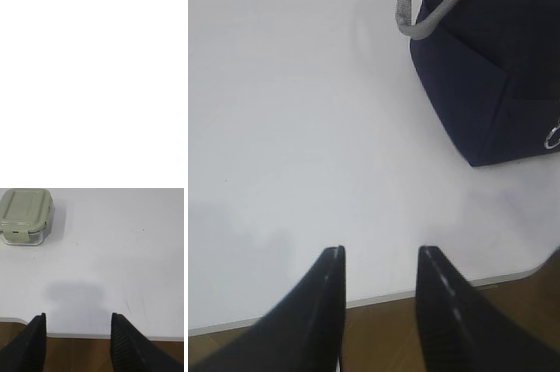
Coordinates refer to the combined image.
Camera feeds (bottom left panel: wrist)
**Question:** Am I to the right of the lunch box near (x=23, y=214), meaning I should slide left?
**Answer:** Yep

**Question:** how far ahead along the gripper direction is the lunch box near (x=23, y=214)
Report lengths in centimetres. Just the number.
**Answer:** 31.5

